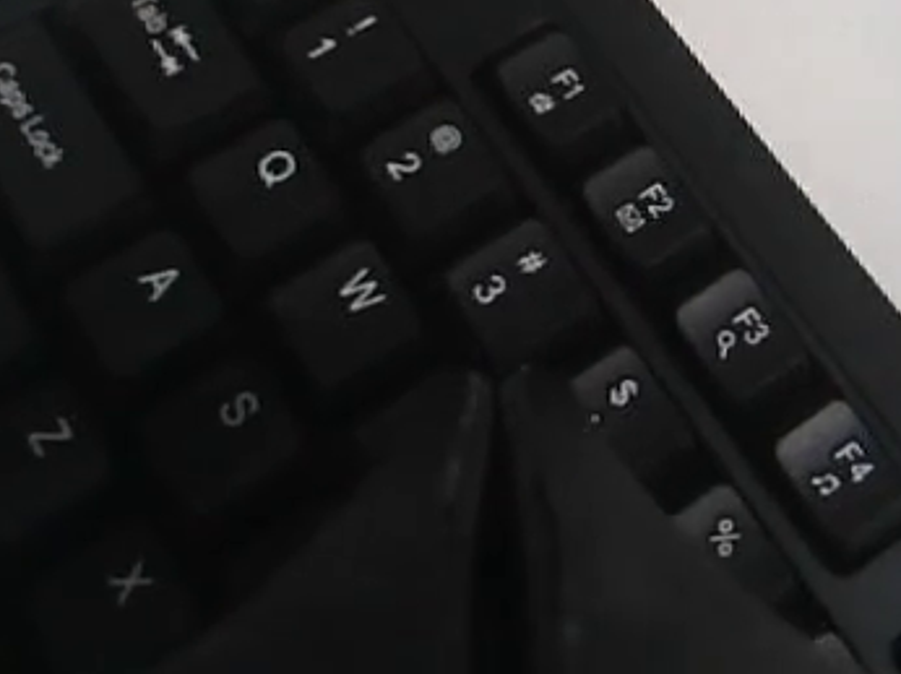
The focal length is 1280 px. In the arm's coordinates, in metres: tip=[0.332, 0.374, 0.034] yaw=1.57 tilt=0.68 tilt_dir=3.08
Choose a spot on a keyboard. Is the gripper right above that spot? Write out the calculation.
Keyboard: at (37, 253)
Spot straight below the gripper: (463, 548)
Gap right in the picture ~ -0.052 m
Gap up in the picture ~ 0.032 m
Picture right, in the arm's axes = (cos(yaw), sin(yaw)) = (cos(1.57), sin(1.57)) = (0.001, 1.000)
Picture up, in the arm's axes = (-sin(yaw), cos(yaw)) = (-1.000, 0.001)
Move = gap right * picture right + gap up * picture up = -0.052 * (0.001, 1.000) + 0.032 * (-1.000, 0.001) = (-0.032, -0.052) m
Target = tip + move = (0.332, 0.374) + (-0.032, -0.052) = (0.300, 0.322) m
Length of the move = sqrt((-0.032)**2 + (-0.052)**2) = 0.061 m
Lined up (within 0.02 m)? 0.061 >= 0.02, so no
